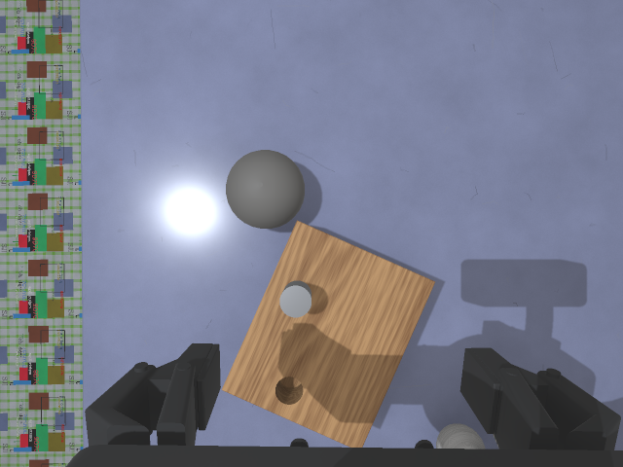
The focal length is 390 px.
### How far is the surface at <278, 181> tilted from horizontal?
About 25°.

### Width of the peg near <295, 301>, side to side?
About 1.9 cm.

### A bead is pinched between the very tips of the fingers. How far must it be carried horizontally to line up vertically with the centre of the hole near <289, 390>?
About 5.4 cm.

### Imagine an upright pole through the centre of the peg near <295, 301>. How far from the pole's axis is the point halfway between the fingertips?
About 2.8 cm.

